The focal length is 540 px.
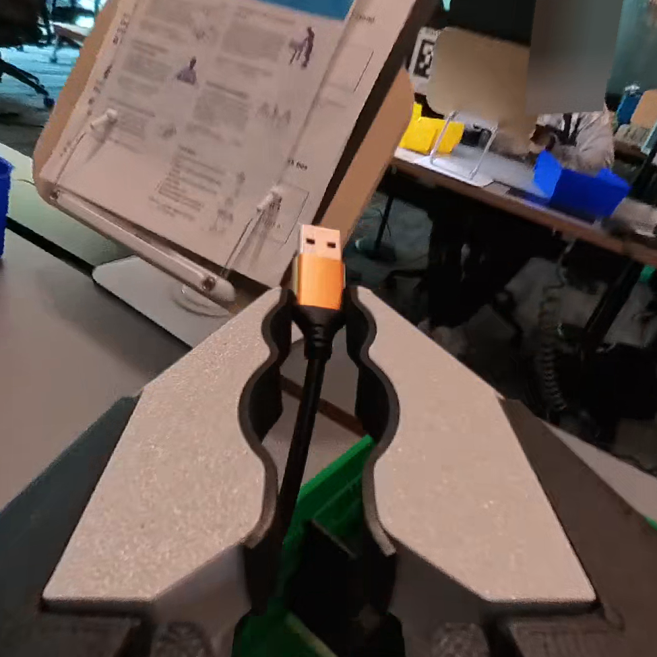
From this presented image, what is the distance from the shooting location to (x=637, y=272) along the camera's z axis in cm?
165.0

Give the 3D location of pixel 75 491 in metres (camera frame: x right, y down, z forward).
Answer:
(-0.036, 0.023, 0.075)

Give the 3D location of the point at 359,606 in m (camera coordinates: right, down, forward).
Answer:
(0.015, 0.144, 0.277)

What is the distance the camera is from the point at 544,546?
0.227ft

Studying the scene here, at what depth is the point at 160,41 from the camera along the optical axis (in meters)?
0.498

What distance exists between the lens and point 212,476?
7.8 cm

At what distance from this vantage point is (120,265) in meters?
0.628

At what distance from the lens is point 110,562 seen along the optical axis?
0.216 feet

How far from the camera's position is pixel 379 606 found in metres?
0.269

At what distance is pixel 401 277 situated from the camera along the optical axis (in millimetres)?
2690

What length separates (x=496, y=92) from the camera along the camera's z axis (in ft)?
5.065

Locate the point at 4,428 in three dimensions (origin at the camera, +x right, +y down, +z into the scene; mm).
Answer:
(-235, 73, 386)
